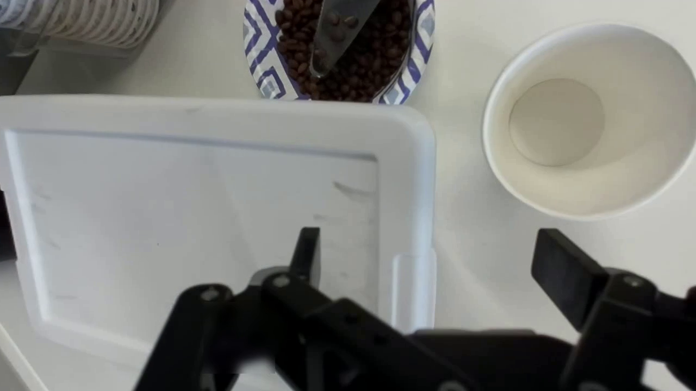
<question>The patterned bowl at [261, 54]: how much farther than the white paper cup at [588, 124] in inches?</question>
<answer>1.9 inches.</answer>
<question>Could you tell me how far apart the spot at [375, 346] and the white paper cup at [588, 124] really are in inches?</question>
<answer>10.2 inches.</answer>
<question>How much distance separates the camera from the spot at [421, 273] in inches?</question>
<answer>7.8 inches.</answer>
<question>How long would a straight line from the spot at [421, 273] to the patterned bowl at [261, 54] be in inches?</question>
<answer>8.7 inches.</answer>
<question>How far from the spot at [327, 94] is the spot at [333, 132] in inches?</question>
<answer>5.0 inches.</answer>
